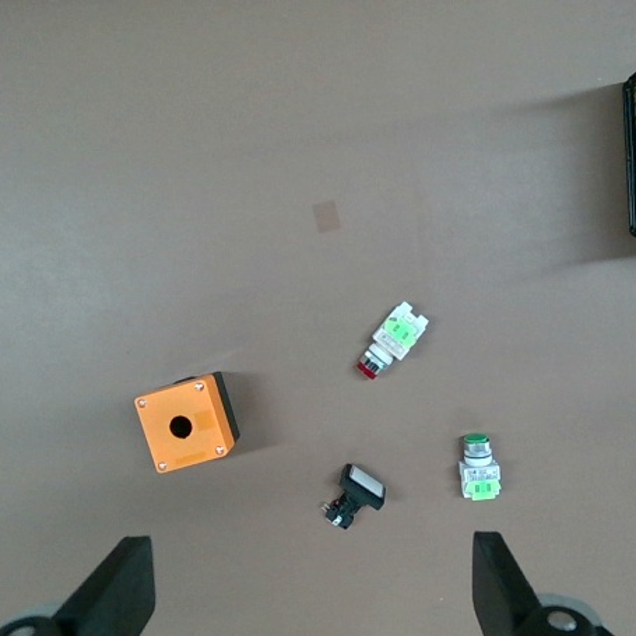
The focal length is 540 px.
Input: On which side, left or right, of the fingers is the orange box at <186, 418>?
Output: left
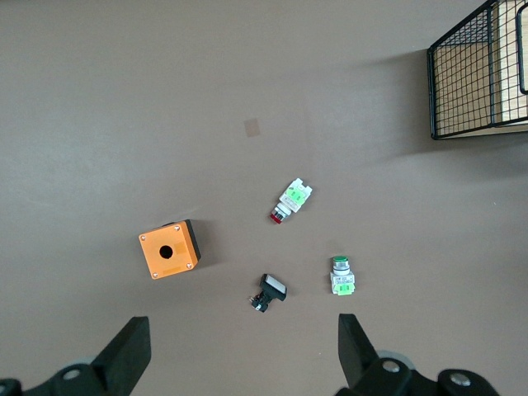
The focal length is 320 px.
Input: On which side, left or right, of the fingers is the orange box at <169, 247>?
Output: left
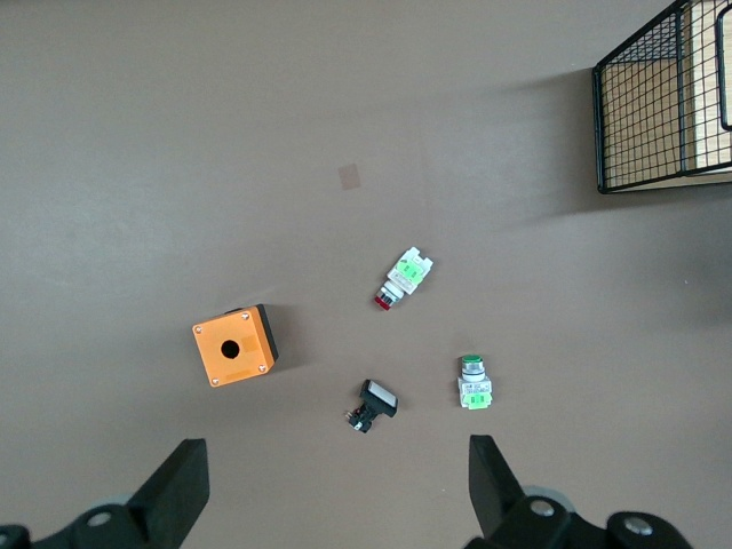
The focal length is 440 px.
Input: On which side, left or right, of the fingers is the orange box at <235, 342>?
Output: left
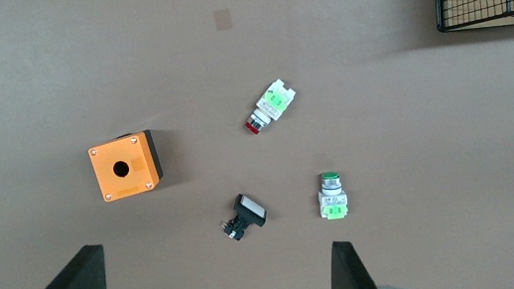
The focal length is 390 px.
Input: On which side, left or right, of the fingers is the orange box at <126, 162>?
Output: left
